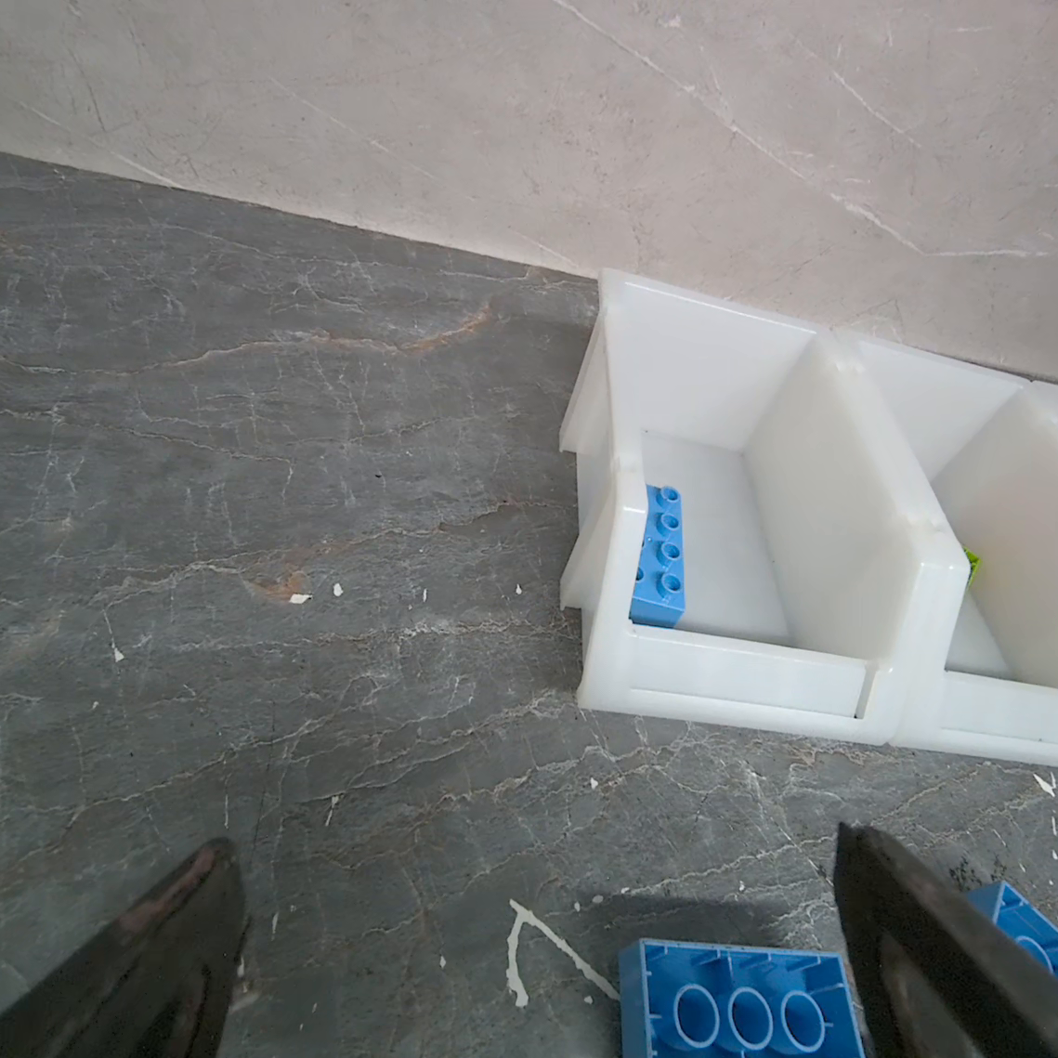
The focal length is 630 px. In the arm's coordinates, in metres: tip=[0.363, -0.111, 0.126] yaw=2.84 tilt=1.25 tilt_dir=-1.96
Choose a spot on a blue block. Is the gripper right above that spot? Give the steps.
Blue block: at (738, 1019)
Where the gripper would land: (449, 1022)
Error right in the image ≈ 0.079 m
Error up in the image ≈ -0.001 m
Image right, in the arm's axes = (cos(yaw), sin(yaw)) = (cos(2.84), sin(2.84)) = (-0.955, 0.297)
Image up, in the arm's axes = (-sin(yaw), cos(yaw)) = (-0.297, -0.955)
Move = error right · image right + error up · image up = 0.079 · (-0.955, 0.297) + (-0.001) · (-0.297, -0.955) = (-0.075, 0.024) m
Target = tip + move = (0.363, -0.111) + (-0.075, 0.024) = (0.288, -0.087) m
Length of the move = √((-0.075)² + 0.024²) = 0.079 m
Lined up (within 0.02 m)? 0.079 ≥ 0.02, so no
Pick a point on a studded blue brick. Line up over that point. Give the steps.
Studded blue brick: at (1042, 931)
Where the gripper would land: (449, 1022)
Error right in the image ≈ 0.191 m
Error up in the image ≈ 0.023 m
Image right, in the arm's axes = (cos(yaw), sin(yaw)) = (cos(2.84), sin(2.84)) = (-0.955, 0.297)
Image up, in the arm's axes = (-sin(yaw), cos(yaw)) = (-0.297, -0.955)
Move = error right · image right + error up · image up = 0.191 · (-0.955, 0.297) + 0.023 · (-0.297, -0.955) = (-0.189, 0.035) m
Target = tip + move = (0.363, -0.111) + (-0.189, 0.035) = (0.174, -0.076) m
Length of the move = √((-0.189)² + 0.035²) = 0.192 m
Already lined up (within 0.02 m)? 0.192 ≥ 0.02, so no
